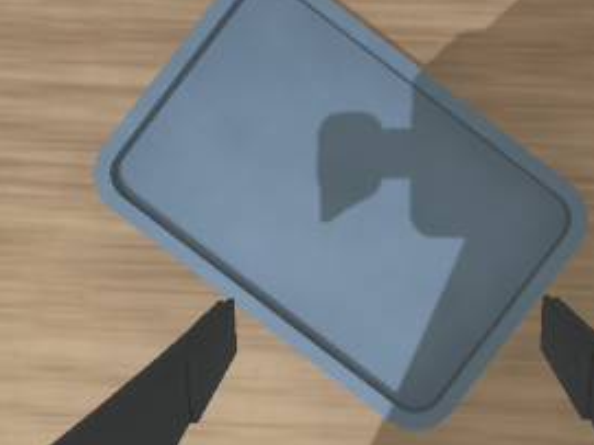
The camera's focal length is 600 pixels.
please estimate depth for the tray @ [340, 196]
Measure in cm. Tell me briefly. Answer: Approximately 23.1 cm.
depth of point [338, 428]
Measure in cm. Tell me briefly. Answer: That's 23.7 cm.
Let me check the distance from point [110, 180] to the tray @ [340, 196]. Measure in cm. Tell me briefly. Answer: Looks like 8.5 cm.
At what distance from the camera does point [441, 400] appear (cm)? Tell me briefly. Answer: It's about 22.1 cm away.
